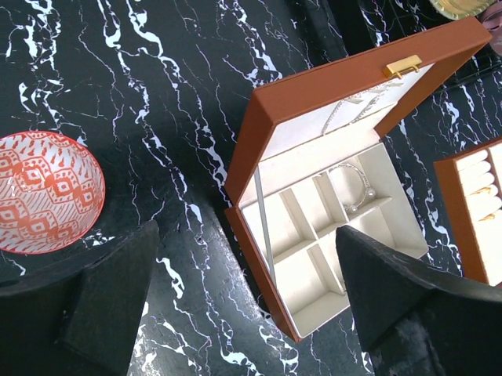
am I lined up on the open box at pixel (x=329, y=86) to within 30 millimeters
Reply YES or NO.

NO

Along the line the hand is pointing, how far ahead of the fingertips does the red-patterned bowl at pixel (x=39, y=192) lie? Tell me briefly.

127 millimeters forward.

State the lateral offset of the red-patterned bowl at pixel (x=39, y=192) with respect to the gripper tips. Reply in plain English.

228 millimeters to the left to line up with the red-patterned bowl at pixel (x=39, y=192).

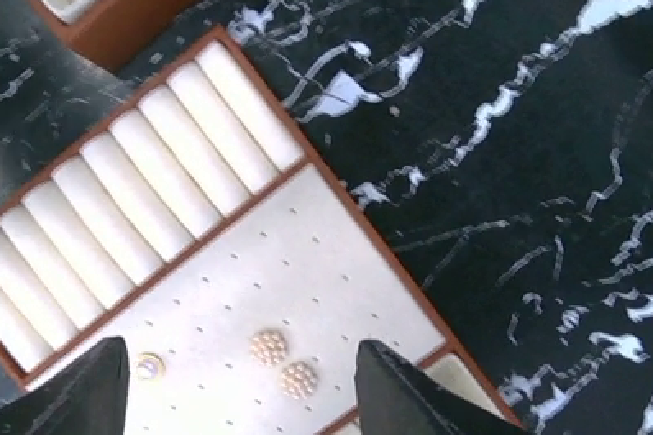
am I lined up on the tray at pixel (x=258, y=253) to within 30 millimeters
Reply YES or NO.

NO

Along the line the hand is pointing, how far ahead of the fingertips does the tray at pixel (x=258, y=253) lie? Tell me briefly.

85 millimeters forward.

